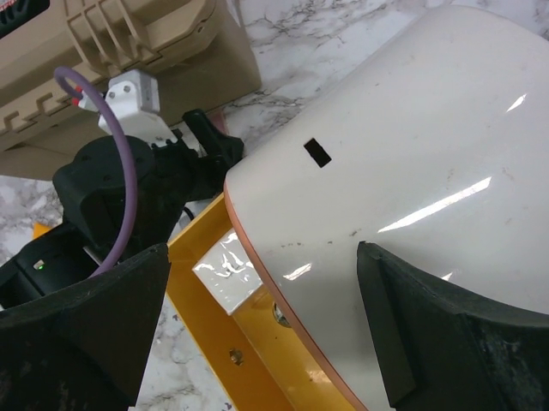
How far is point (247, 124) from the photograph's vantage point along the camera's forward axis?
0.466 m

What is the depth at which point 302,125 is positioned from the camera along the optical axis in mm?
195

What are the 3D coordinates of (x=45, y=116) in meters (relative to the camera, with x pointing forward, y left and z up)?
(0.347, 0.243, 0.096)

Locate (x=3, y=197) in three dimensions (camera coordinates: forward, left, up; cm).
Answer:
(61.9, 51.2, 2.0)

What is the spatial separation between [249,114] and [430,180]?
355mm

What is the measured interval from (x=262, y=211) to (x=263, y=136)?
294mm

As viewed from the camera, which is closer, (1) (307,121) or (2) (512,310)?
(2) (512,310)

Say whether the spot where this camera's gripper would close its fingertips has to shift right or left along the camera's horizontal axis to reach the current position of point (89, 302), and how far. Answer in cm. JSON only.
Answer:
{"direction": "left", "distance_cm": 4.3}

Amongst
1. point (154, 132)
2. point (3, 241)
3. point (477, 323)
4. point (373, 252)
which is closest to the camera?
point (477, 323)

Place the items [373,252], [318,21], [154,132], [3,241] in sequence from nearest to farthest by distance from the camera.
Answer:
[373,252]
[154,132]
[318,21]
[3,241]

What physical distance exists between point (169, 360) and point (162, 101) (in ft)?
1.159

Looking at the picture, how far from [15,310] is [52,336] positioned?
0.017 m

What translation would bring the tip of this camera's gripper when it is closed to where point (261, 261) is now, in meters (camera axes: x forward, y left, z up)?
(0.021, 0.002, -0.008)

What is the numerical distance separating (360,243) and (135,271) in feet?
0.306

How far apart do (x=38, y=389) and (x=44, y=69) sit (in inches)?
13.69

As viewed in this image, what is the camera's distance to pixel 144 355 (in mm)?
121

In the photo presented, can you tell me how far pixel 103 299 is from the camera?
3.64 inches

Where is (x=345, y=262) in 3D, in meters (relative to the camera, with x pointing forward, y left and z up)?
(0.157, -0.032, -0.025)

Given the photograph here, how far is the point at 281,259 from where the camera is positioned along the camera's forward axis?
0.547 ft

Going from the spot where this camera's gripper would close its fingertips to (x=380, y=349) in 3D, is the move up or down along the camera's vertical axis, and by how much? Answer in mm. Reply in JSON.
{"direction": "down", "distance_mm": 32}

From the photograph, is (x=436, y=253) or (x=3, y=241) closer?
(x=436, y=253)

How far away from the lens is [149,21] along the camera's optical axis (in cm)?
29.0

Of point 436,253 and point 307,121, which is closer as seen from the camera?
point 436,253

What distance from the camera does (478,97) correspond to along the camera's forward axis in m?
0.149

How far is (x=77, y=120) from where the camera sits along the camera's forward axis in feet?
1.322

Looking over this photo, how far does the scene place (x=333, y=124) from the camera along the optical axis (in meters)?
0.181

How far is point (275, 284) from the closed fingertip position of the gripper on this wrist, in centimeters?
2.5
